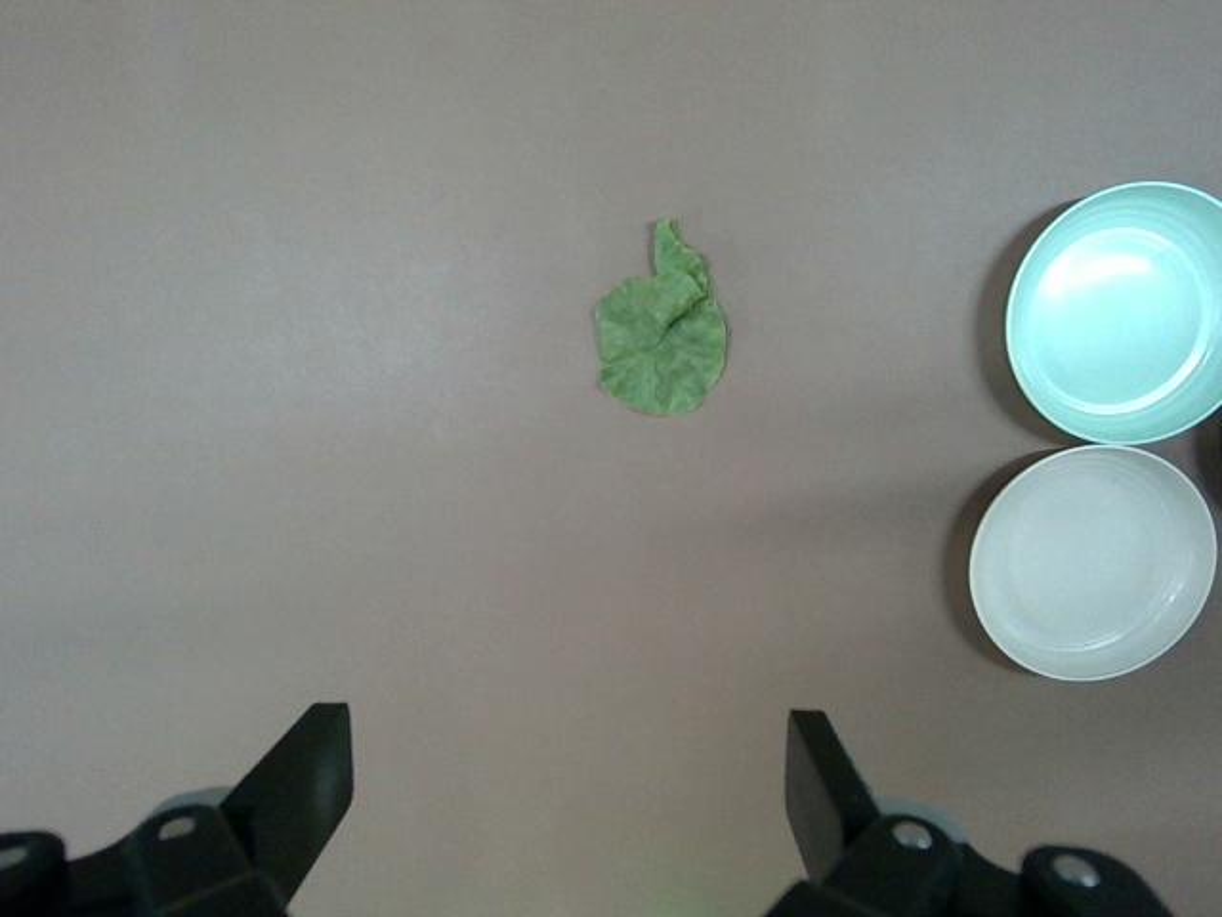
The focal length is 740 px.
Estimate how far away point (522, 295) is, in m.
0.590
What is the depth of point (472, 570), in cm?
62.6
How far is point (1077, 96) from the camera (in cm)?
56.2
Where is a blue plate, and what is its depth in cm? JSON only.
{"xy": [1114, 319], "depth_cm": 58.0}
